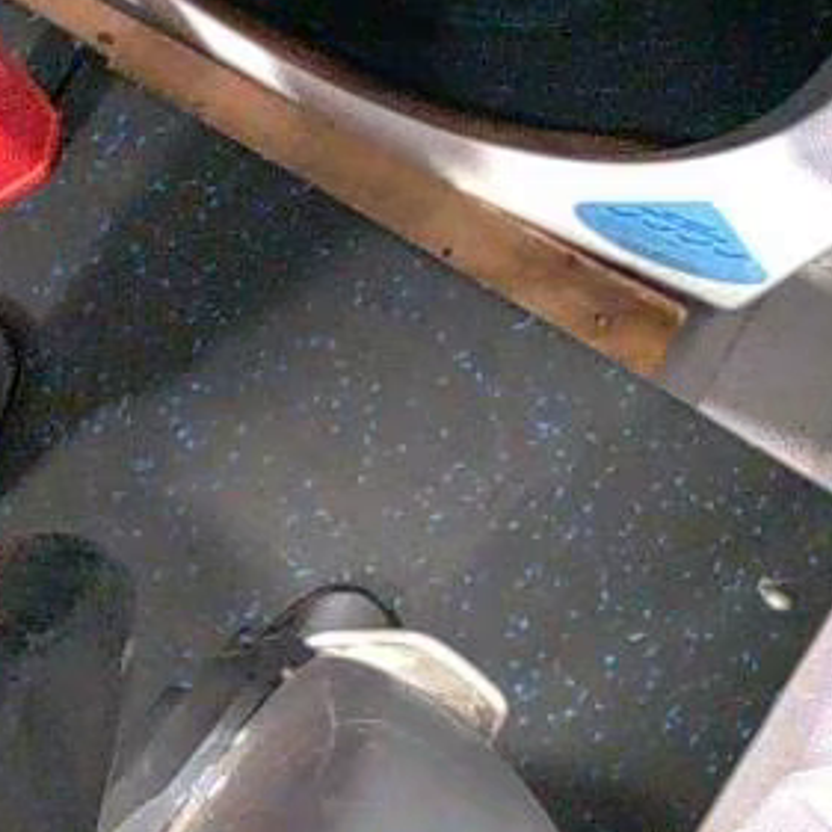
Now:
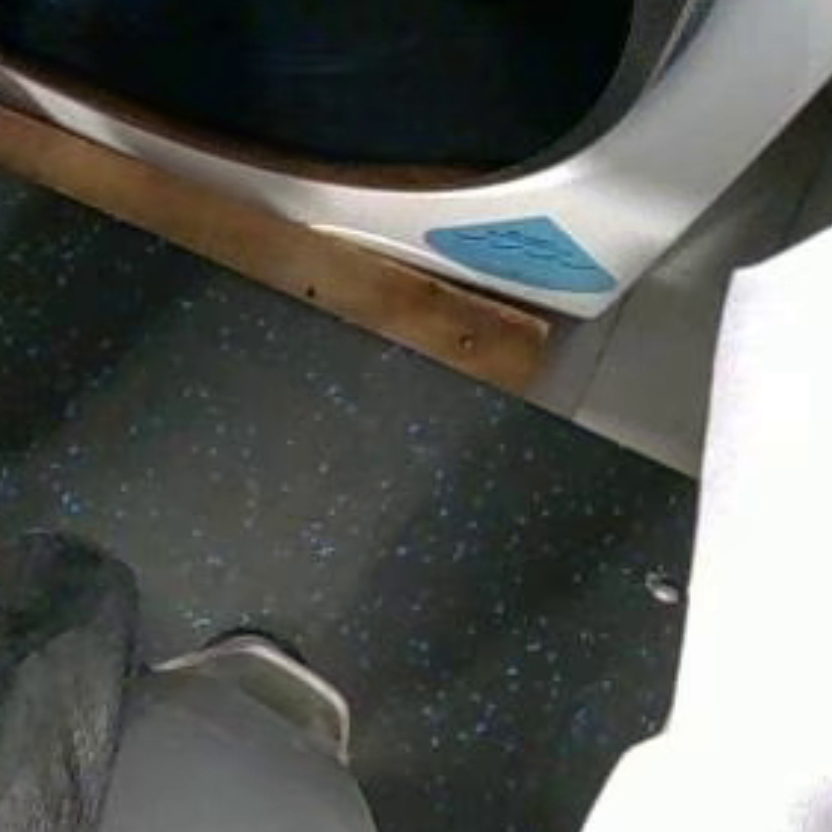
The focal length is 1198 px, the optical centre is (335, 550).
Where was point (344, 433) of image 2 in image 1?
[469, 400]
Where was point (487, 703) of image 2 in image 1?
[580, 688]
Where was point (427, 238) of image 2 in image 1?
[577, 210]
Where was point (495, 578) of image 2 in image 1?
[605, 565]
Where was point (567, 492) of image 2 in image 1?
[688, 486]
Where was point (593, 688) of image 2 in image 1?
[691, 687]
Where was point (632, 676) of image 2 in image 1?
[731, 680]
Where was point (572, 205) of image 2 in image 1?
[740, 192]
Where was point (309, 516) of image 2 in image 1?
[423, 480]
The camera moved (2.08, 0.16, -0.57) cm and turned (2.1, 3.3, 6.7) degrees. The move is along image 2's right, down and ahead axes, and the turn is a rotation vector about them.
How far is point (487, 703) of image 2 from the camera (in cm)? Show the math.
Same point in image 1: (580, 688)
Lens distortion: small
Without the rotation = (580, 688) rotated by (-2.1, -3.3, -6.7) degrees = (527, 706)
Disparity in x = 527 - 487 = 40 px
Pixels from centre = 527 - 335 = 192 px
Depth = (focal length * move right - pixels from centre * move ahead) / disparity = (1198 * 2.08 - 192 * (-0.57)) / 40 = (2491.84 - (-109.44)) / 40 = 2601.28 / 40 = 65.0 cm
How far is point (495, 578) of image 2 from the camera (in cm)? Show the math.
Same point in image 1: (605, 565)
Lens distortion: small
Without the rotation = (605, 565) rotated by (-2.1, -3.3, -6.7) degrees = (536, 581)
Disparity in x = 536 - 495 = 41 px
Pixels from centre = 536 - 335 = 201 px
Depth = (focal length * move right - pixels from centre * move ahead) / disparity = (1198 * 2.08 - 201 * (-0.57)) / 41 = (2491.84 - (-114.57)) / 41 = 2606.41 / 41 = 63.6 cm
